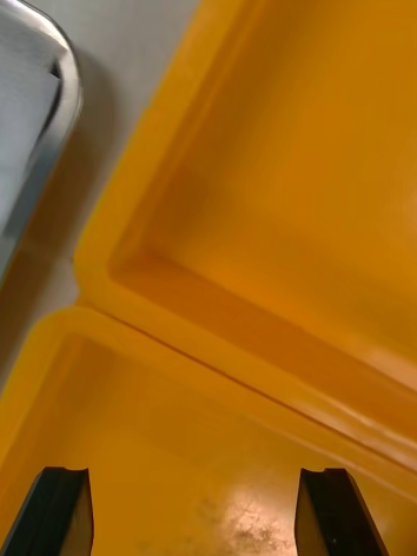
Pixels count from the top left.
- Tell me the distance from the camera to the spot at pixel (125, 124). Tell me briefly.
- Looks like 258 mm.
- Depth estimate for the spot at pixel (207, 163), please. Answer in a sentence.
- That's 261 mm.
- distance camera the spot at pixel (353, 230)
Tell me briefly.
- Close to 269 mm.
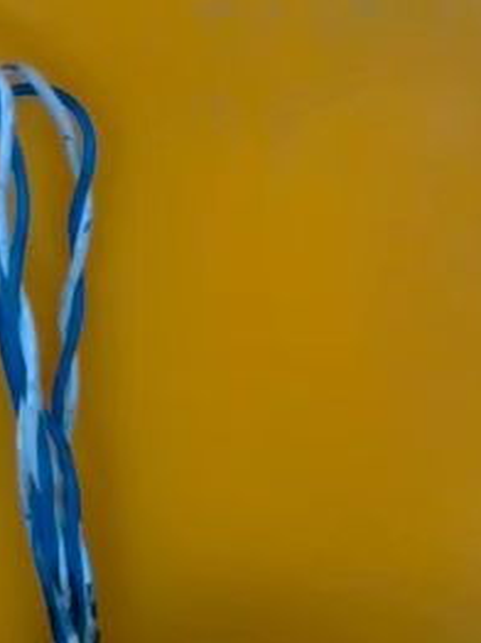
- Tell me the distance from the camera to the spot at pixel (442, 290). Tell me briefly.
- Looks like 99 mm.
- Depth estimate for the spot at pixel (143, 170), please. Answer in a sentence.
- That's 93 mm.
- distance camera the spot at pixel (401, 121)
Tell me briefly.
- Close to 95 mm.
